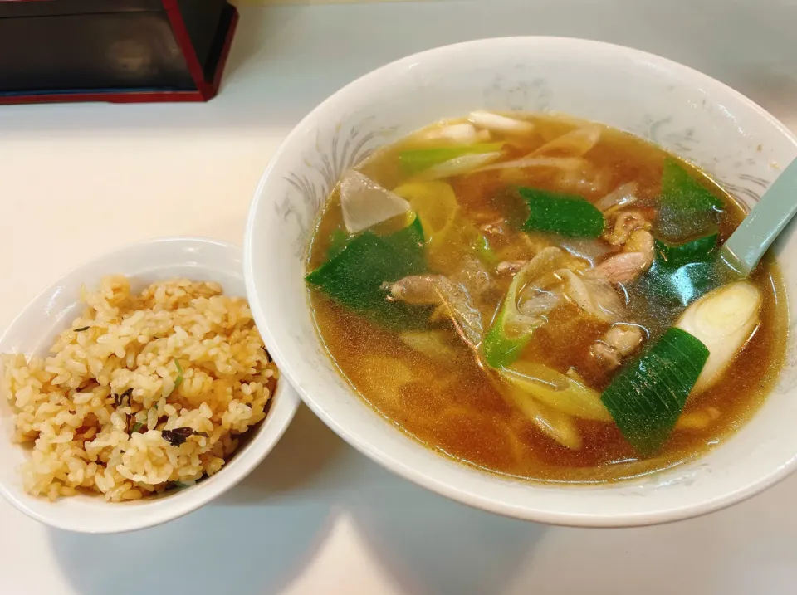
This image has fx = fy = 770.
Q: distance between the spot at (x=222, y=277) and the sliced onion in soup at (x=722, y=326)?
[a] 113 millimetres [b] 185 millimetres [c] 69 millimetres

[b] 185 millimetres

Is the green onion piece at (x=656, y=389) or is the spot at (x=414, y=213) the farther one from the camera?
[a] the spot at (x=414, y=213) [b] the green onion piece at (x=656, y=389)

[a] the spot at (x=414, y=213)

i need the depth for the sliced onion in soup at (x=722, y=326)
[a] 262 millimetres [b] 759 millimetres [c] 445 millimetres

[a] 262 millimetres

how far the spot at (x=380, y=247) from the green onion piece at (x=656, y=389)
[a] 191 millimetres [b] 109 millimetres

[b] 109 millimetres

